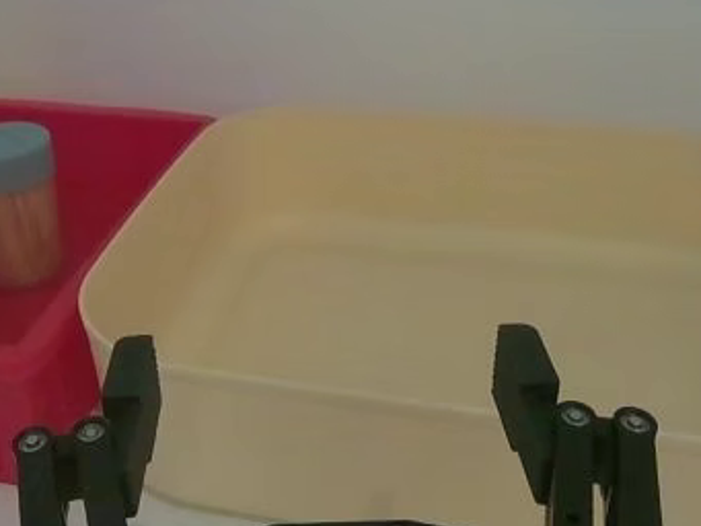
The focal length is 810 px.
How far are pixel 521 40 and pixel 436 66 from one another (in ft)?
0.158

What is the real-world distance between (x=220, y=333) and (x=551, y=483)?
0.836 feet

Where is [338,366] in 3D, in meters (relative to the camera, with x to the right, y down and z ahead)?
(-0.006, 0.046, 0.371)

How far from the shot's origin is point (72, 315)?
0.286 m

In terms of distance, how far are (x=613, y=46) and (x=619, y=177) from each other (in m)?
0.071

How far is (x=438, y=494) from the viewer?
0.842ft

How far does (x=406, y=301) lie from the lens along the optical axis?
0.407 m

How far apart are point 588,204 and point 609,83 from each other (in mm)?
68

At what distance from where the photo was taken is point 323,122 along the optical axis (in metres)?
0.428

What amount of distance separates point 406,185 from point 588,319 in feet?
0.375

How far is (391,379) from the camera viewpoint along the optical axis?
0.367m

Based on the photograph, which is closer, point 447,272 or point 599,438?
point 599,438

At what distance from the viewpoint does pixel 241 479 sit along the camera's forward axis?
27.2 centimetres

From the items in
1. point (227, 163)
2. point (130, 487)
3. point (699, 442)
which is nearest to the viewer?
point (130, 487)

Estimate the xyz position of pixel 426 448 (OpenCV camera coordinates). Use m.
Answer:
(0.022, 0.054, 0.248)

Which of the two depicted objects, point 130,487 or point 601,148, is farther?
point 601,148

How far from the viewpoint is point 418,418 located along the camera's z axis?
9.52 inches

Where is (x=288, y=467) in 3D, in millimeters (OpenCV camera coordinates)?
(-20, 65, 265)

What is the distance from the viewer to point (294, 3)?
0.450 m

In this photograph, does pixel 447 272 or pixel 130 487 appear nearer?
pixel 130 487

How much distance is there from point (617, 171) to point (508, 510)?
228 mm

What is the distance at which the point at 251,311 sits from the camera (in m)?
0.398

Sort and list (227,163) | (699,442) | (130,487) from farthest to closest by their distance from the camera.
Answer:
(227,163), (699,442), (130,487)
